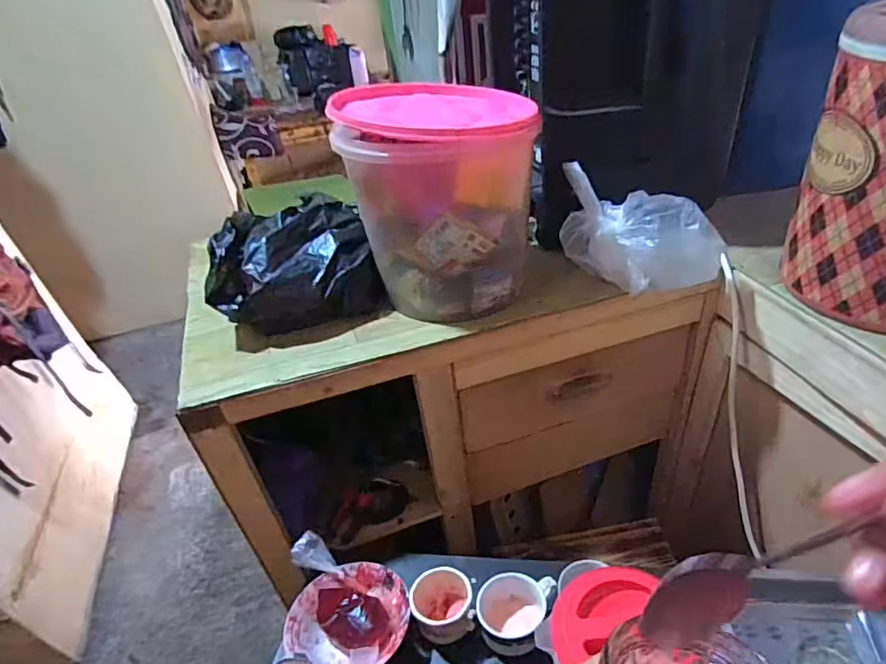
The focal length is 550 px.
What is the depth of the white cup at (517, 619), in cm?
69.6
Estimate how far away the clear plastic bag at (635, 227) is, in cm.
74.5
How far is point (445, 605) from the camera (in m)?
0.672
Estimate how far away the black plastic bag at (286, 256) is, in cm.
75.4
